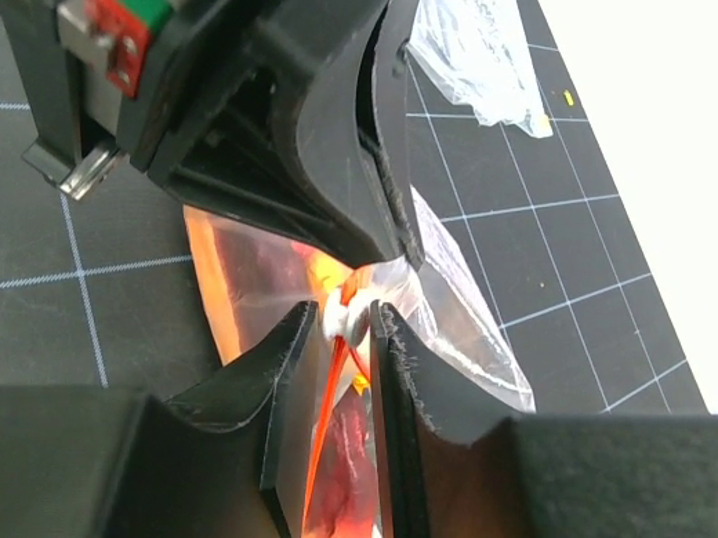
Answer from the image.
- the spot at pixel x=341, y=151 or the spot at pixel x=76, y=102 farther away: the spot at pixel x=341, y=151
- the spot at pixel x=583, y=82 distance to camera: 70.1 cm
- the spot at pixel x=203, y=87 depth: 8.2 cm
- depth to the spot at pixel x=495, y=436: 3.8 cm
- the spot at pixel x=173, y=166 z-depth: 11.9 cm
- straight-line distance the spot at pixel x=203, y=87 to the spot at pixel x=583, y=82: 72.9 cm
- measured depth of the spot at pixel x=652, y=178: 65.8 cm
